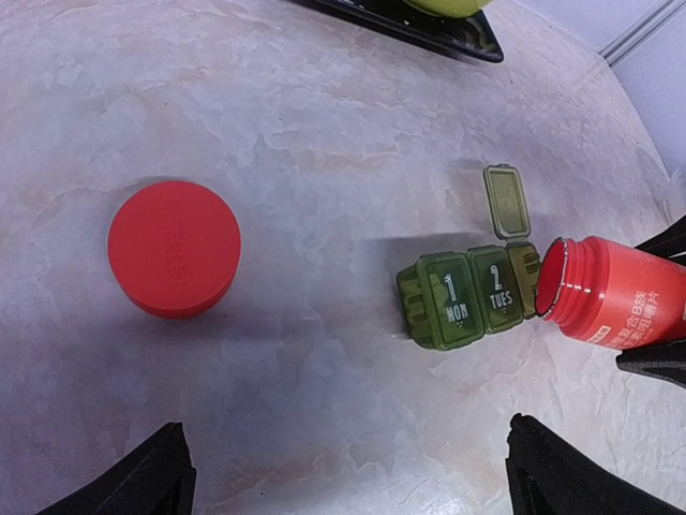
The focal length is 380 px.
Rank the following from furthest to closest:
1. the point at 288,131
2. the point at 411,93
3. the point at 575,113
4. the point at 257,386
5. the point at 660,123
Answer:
the point at 660,123 → the point at 575,113 → the point at 411,93 → the point at 288,131 → the point at 257,386

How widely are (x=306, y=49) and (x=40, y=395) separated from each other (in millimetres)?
232

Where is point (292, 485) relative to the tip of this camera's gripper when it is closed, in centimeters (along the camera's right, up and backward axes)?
(-2.2, -3.8, -3.5)

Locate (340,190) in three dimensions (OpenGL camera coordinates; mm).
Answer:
(-2, 33, -185)

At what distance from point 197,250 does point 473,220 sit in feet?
0.508

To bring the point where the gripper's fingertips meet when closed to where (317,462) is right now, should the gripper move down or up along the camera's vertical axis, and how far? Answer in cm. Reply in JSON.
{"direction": "down", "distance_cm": 3.1}

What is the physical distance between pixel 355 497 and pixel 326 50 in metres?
0.248

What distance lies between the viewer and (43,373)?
0.107 m

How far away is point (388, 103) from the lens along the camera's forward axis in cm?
22.3

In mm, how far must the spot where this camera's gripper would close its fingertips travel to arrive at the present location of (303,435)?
52

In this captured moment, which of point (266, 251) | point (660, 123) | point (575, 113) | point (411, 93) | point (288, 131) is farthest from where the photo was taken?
point (660, 123)

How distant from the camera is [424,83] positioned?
0.246 metres

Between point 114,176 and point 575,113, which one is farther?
point 575,113

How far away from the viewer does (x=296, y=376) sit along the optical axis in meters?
0.147

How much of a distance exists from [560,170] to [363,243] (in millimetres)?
212

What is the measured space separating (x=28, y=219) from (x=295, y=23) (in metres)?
0.201

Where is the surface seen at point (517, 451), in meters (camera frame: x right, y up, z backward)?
(0.048, -0.053, -0.088)

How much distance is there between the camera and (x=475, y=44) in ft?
0.874

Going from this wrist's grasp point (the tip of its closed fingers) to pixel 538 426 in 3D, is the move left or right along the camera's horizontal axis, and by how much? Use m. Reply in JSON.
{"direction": "right", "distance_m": 0.048}

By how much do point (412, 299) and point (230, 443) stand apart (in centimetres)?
9.5

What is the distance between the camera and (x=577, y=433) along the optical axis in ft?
0.632

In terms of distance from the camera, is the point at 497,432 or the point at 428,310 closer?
the point at 428,310

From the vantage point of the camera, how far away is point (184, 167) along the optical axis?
158 mm

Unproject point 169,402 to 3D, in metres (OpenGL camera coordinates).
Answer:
(-0.065, -0.054, -0.124)

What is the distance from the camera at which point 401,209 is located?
0.642ft

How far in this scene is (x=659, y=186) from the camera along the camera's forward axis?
40.9cm

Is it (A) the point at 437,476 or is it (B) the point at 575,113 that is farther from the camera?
(B) the point at 575,113
